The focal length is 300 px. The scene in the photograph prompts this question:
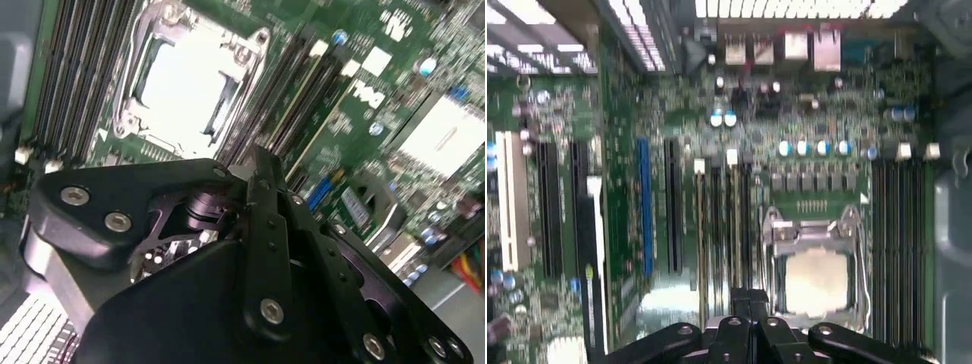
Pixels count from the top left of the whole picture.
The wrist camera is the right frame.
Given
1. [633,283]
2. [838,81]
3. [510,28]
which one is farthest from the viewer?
[838,81]

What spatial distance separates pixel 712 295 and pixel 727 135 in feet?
0.364

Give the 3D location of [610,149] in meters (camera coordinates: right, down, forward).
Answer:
(-0.055, -0.017, 0.139)

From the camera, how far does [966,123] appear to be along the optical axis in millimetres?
189

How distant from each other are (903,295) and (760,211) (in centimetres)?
12.0

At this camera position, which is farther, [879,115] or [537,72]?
[879,115]

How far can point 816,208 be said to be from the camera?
21.1 cm

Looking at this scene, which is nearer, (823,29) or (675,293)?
(823,29)

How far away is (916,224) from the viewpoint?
0.213 meters

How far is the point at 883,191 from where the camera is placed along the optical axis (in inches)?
8.32

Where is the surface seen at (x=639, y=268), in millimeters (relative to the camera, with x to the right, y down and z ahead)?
(-54, 50, 183)

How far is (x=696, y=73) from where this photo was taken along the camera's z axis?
203 mm

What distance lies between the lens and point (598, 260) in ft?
0.444

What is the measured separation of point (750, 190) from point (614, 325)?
0.115 metres

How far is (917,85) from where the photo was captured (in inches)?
8.40

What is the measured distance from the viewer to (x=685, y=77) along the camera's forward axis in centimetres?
20.3

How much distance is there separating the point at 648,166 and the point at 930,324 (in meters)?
0.232

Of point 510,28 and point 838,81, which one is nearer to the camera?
point 510,28

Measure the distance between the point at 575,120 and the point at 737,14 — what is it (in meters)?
0.123

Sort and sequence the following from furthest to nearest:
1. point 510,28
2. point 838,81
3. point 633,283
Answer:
point 838,81 > point 633,283 > point 510,28

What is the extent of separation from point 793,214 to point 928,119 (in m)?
0.120

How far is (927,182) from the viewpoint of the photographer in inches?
8.44

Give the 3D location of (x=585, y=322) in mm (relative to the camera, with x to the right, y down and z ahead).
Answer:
(-66, 62, 136)
